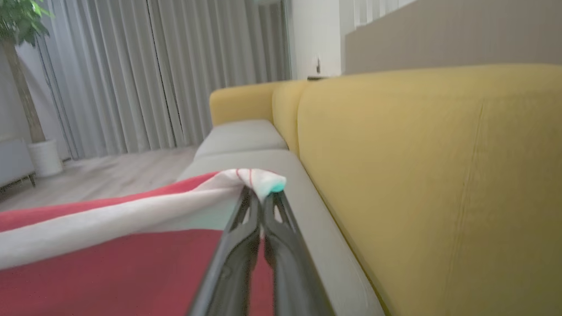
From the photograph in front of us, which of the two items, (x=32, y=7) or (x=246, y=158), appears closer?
(x=246, y=158)

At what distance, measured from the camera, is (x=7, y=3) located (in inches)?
84.18

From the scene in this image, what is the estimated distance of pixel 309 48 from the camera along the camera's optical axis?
2.202 m

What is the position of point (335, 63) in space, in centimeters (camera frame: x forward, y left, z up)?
(164.0, -31.7, 55.5)

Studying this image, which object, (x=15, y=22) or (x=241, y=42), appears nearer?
(x=15, y=22)

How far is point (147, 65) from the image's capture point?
10.264 feet

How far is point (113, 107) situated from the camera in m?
3.186

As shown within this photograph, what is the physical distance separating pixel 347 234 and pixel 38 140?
324.0 cm

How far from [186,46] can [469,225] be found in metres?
3.389

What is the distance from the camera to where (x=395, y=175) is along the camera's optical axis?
1.528ft

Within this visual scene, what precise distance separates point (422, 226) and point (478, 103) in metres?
0.179

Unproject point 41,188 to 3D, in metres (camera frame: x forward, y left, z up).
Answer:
(2.253, 2.171, -0.272)

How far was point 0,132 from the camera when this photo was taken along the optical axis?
232.7cm

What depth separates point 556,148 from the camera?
32.1 centimetres

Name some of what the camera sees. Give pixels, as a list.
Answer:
- garment (71,278)

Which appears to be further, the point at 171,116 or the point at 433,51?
the point at 171,116

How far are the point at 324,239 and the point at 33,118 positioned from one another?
323.9cm

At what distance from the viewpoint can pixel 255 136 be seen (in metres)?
1.799
